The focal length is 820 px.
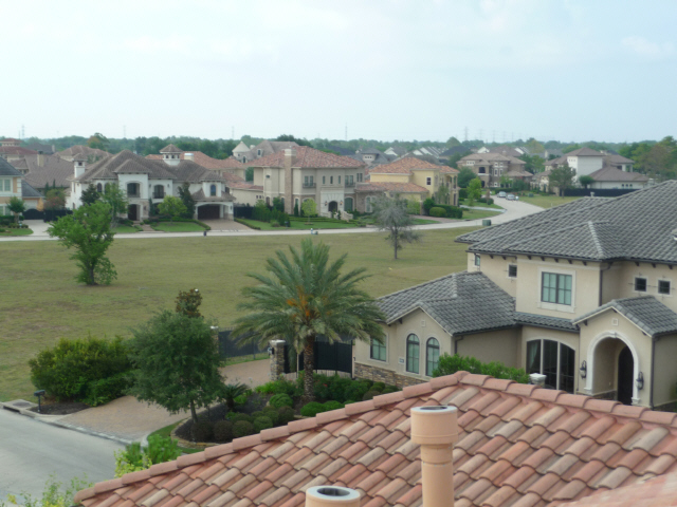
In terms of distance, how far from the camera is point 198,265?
6600 centimetres

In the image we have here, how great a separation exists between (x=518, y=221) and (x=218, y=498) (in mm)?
29078

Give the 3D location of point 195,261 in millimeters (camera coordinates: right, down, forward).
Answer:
(-11998, 664, 68750)

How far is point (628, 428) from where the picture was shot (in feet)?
30.5

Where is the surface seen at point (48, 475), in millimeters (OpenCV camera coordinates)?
(-8037, 6164, 22734)

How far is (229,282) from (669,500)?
5190 cm

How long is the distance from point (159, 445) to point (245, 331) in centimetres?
1113

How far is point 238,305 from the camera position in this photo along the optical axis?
29.9 meters

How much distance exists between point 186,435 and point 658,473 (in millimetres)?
20492

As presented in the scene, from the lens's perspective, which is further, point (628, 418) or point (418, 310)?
point (418, 310)

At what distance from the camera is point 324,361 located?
113ft

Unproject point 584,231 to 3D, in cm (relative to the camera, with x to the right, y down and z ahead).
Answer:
(921, -81, 3075)

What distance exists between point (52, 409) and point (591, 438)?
2424 centimetres

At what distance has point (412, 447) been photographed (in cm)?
985

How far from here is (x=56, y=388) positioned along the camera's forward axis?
98.8 feet

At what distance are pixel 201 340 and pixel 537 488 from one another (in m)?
18.9

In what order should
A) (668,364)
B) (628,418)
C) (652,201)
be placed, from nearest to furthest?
(628,418)
(668,364)
(652,201)

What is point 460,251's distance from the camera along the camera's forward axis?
77.3 meters

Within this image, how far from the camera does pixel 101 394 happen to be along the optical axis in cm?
3025

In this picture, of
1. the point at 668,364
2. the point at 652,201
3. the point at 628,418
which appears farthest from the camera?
the point at 652,201

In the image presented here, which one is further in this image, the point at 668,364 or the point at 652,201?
the point at 652,201

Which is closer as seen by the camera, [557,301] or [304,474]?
[304,474]

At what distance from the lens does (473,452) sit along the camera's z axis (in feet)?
31.4
